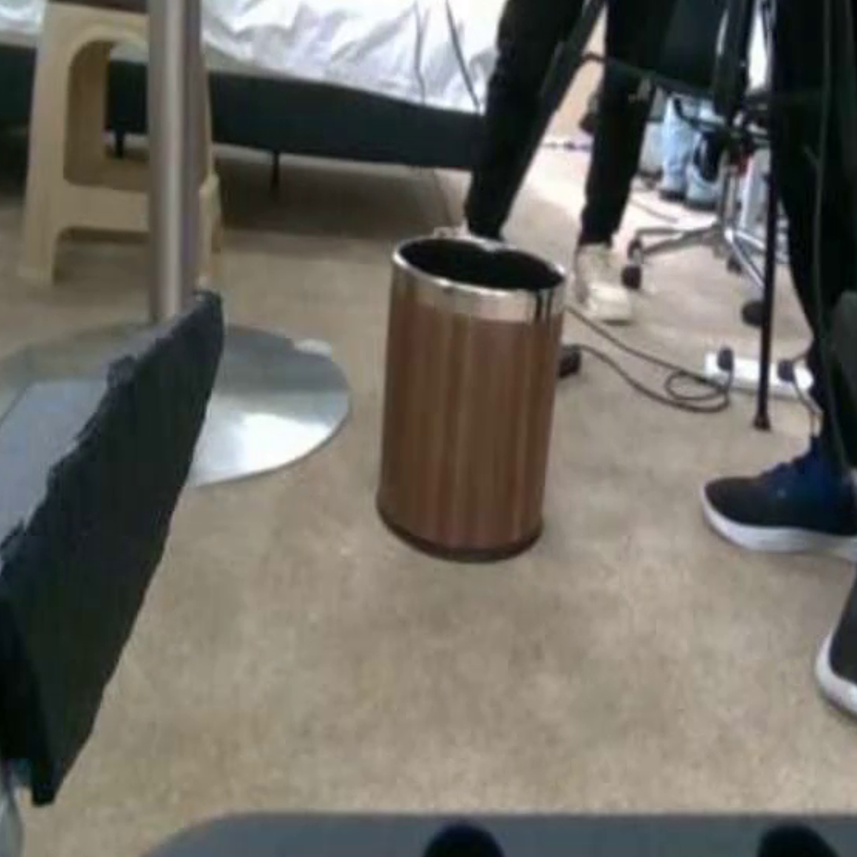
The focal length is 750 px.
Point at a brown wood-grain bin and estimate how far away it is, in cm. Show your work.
Location: (473, 417)
Edge pixels: (383, 392), (553, 404)
Size in pixels = sqrt((553 - 383)^2 + (404 - 392)^2) = 170 px
Real size ≈ 22.0 cm
Depth = focal length * real size / size in pixels = 750 * 22.0 / 170 = 97.1 cm
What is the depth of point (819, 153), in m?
0.845
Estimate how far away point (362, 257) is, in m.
2.049
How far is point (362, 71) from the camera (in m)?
2.313
